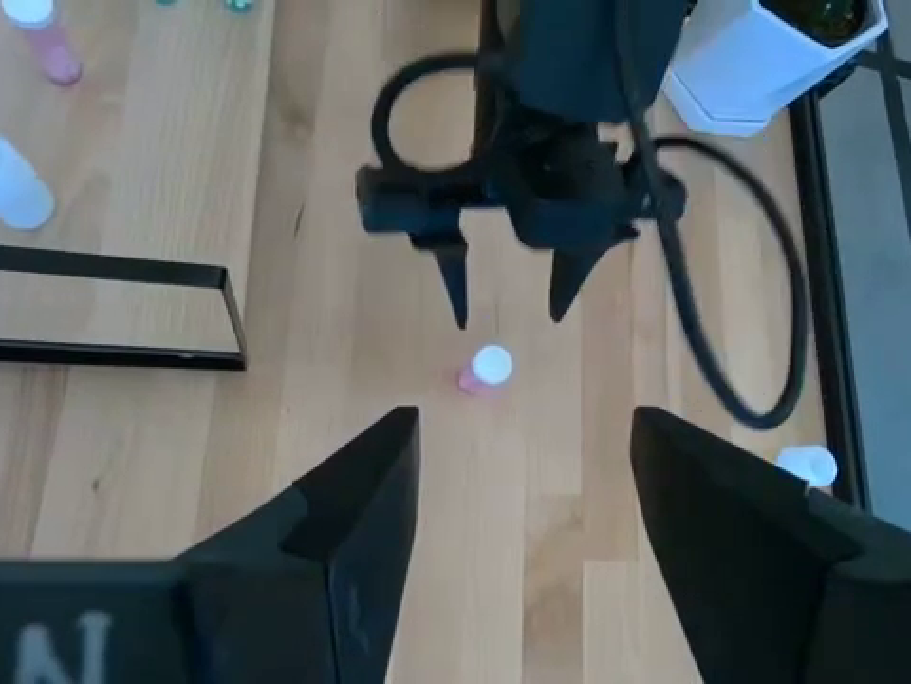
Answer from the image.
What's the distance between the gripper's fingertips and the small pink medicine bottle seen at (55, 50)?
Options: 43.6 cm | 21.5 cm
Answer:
43.6 cm
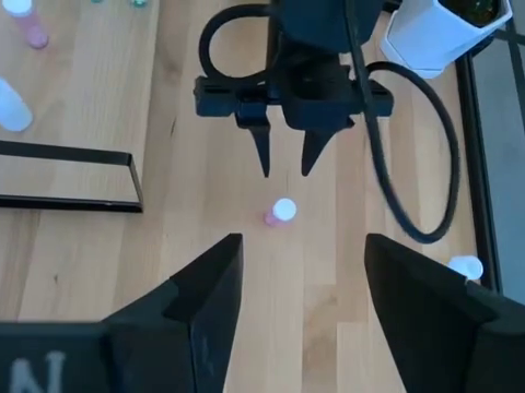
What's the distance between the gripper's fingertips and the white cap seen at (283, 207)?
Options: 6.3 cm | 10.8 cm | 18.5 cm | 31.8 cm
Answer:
31.8 cm
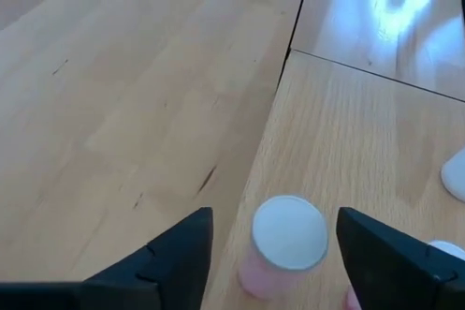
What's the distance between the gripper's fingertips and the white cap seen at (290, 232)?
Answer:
0.9 cm
